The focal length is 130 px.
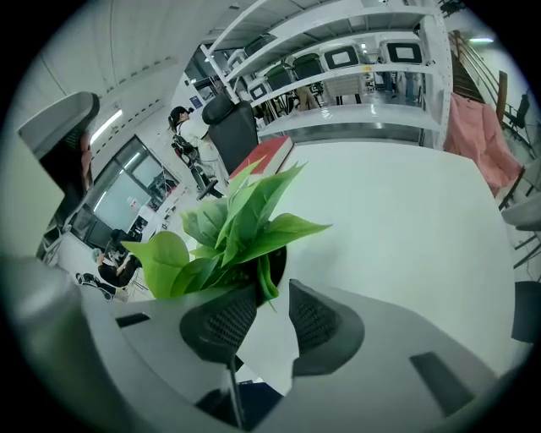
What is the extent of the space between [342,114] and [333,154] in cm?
113.1

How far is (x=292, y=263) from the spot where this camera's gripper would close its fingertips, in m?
0.117

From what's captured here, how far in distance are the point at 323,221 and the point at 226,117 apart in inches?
36.35

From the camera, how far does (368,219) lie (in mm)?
195

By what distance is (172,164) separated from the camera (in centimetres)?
286.0

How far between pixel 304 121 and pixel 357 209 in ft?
4.661

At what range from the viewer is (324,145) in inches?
15.74

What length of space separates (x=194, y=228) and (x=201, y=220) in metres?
0.012

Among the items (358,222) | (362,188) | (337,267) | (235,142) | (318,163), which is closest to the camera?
(337,267)

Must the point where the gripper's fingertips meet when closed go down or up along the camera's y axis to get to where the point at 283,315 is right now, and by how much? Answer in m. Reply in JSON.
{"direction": "down", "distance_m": 0.096}

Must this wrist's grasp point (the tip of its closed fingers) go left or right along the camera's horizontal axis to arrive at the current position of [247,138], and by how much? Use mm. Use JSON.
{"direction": "left", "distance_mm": 156}

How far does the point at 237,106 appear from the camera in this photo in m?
0.620

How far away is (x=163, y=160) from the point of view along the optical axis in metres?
2.640

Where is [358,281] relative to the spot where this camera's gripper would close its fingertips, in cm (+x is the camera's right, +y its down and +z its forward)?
(12.9, 3.7, 4.4)

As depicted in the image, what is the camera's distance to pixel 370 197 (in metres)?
0.216

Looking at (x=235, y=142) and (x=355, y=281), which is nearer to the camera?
(x=355, y=281)

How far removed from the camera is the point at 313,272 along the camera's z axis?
0.616 ft

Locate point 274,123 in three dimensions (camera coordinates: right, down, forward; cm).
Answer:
(2.1, -130.8, 154.7)

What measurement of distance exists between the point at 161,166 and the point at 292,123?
3760mm

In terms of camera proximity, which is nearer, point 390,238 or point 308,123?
point 390,238

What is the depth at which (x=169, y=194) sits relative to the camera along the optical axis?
122.22 inches

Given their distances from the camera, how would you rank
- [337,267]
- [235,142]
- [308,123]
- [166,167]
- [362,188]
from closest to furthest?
[337,267] → [362,188] → [235,142] → [308,123] → [166,167]

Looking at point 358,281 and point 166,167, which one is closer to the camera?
point 358,281

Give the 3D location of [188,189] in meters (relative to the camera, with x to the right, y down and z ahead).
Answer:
(-2.603, -0.880, 3.458)

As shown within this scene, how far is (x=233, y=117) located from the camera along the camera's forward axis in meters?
0.676

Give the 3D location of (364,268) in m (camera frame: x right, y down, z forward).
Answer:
(0.135, 0.075, 0.156)
